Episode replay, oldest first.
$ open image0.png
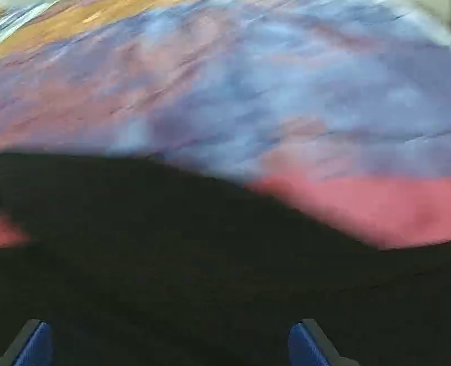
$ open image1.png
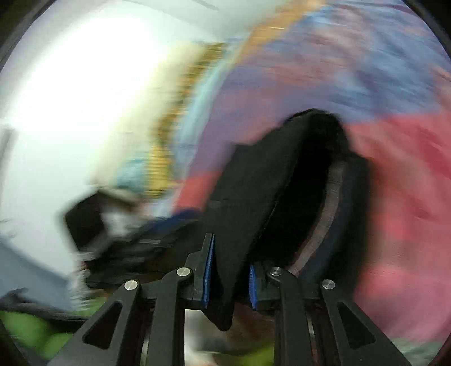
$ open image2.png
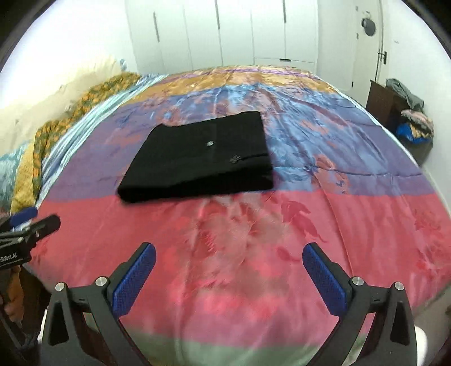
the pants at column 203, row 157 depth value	317 mm
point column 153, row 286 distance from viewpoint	193 mm
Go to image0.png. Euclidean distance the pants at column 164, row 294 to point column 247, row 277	53 mm
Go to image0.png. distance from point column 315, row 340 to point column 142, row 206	201 mm
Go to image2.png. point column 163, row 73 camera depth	1823 mm
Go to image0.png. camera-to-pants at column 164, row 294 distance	203 mm
